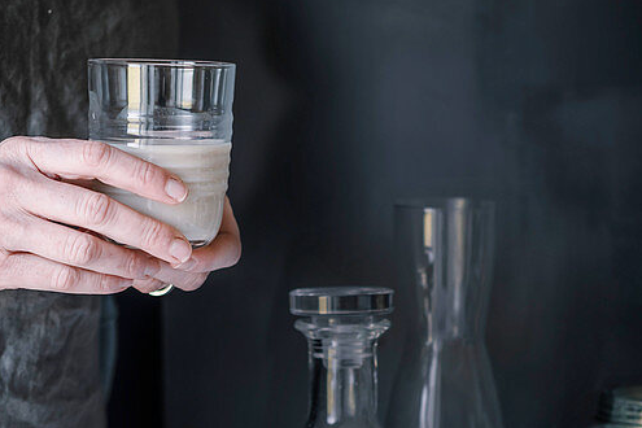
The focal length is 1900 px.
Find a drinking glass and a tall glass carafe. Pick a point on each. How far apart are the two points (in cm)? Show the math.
Drinking glass: pixel (169, 131), depth ≈ 104.3 cm
Tall glass carafe: pixel (453, 383), depth ≈ 129.7 cm
Gap across the image ≈ 22.4 cm
Depth gap = 129.7 − 104.3 = 25.4 cm
Distance = √(gap across the image² + depth gap²) = √(22.4² + 25.4²) = 33.9 cm
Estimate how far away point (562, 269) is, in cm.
145.0
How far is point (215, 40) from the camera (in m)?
1.464
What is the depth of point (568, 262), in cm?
144.8
